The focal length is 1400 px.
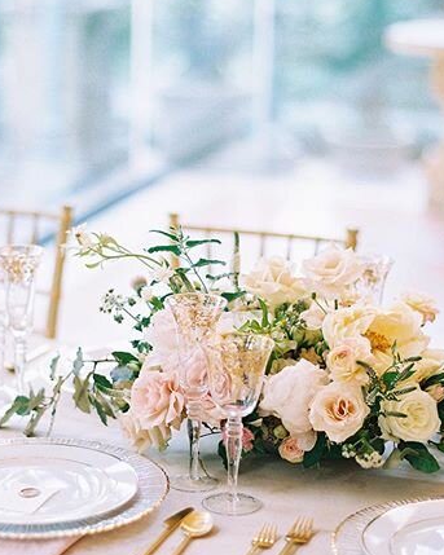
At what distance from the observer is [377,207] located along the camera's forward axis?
6888mm

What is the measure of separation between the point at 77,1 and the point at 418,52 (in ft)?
5.32

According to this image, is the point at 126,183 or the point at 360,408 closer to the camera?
the point at 360,408

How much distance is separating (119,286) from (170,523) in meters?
3.56

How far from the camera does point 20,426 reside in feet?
6.66

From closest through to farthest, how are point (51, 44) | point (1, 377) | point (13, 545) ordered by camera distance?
point (13, 545) → point (1, 377) → point (51, 44)

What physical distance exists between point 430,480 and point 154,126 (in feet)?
19.7

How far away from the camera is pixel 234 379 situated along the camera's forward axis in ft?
5.44

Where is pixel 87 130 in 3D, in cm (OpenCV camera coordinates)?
(-64, -71, 670)

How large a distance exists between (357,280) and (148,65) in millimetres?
5864

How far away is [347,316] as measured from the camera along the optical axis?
1.80 metres

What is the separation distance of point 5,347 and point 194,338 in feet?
1.91

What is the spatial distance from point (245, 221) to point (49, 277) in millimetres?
1459

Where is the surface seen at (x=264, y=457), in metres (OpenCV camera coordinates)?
(0.06, 0.25, 1.93)

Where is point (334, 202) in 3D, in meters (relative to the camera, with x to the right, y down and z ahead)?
(0.56, -0.37, 7.01)

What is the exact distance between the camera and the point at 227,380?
1665 millimetres

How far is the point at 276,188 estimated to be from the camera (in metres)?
7.39

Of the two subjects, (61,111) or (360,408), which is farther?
(61,111)

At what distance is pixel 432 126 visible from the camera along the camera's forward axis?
25.7ft

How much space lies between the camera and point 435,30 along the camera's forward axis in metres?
7.02

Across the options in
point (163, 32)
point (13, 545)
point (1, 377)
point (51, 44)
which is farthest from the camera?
point (163, 32)

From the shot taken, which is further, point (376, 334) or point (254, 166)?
point (254, 166)

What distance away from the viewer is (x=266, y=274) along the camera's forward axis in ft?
6.30
